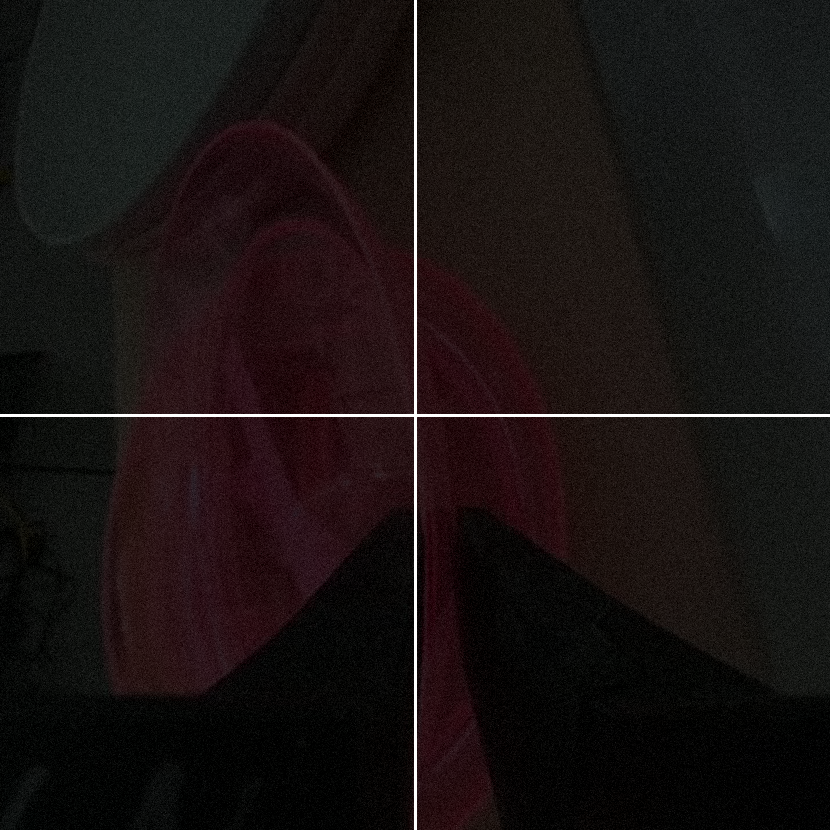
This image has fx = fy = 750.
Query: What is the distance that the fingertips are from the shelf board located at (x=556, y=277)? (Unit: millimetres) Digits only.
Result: 80
